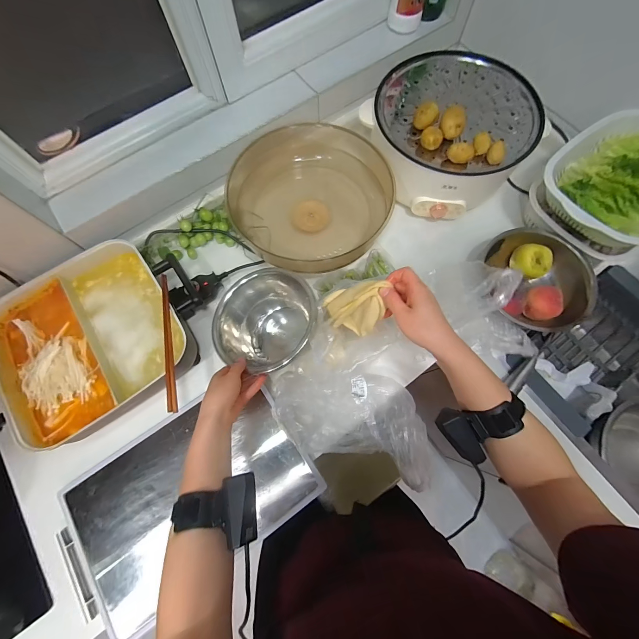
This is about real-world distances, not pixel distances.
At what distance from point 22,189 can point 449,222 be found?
0.87 m

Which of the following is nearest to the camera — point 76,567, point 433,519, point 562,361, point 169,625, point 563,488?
point 169,625

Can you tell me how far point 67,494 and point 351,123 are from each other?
974 mm

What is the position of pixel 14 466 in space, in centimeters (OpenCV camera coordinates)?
(-57.9, 28.0, 54.4)

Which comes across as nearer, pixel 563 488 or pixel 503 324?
pixel 563 488

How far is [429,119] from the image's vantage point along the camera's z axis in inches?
22.44

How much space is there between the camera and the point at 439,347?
355 millimetres

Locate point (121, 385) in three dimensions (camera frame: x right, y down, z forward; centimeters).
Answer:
(-35.0, 11.7, 50.6)

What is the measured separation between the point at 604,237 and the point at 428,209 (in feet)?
1.05

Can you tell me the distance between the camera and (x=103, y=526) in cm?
49.6

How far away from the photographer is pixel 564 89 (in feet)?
2.19

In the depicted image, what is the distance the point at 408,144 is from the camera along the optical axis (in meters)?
0.61

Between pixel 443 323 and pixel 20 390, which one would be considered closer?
pixel 443 323

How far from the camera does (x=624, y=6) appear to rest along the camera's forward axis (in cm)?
53.7

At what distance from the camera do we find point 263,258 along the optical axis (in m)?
0.61

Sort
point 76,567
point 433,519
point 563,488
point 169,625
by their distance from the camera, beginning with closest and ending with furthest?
point 169,625 → point 563,488 → point 76,567 → point 433,519

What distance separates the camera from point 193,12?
1.595 feet

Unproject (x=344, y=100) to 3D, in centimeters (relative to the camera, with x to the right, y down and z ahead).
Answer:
(5.8, -51.2, 67.0)

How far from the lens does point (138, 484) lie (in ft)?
1.69

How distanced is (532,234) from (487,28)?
22.62 inches

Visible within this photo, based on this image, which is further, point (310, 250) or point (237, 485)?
point (310, 250)

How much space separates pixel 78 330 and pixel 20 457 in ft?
0.90

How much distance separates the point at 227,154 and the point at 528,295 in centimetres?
70.7
